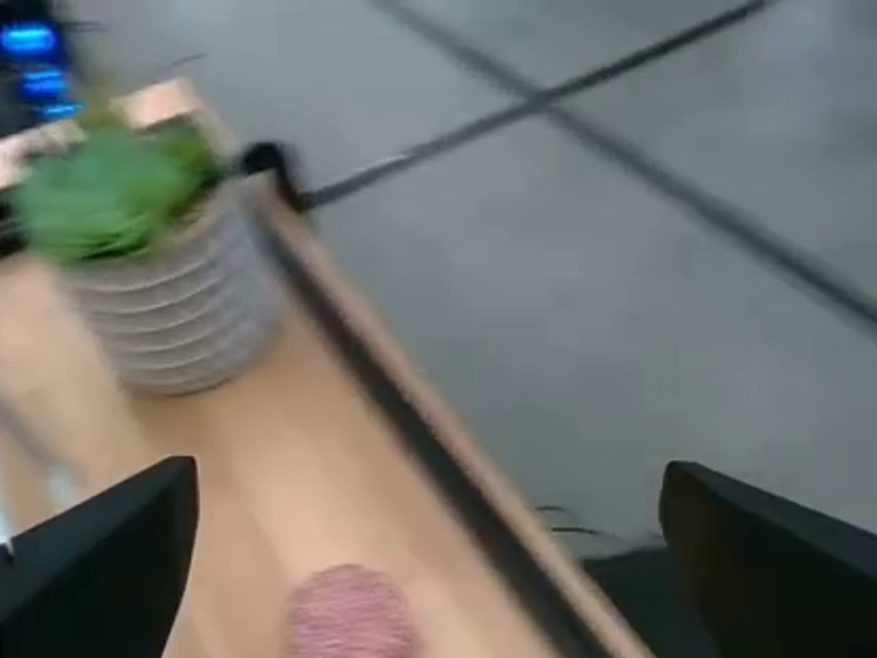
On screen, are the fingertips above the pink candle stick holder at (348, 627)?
Yes
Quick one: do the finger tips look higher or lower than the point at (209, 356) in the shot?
Lower
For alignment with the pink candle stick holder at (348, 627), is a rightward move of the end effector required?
No
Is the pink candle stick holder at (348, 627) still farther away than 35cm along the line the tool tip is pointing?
No
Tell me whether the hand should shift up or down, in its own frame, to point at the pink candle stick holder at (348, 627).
Down
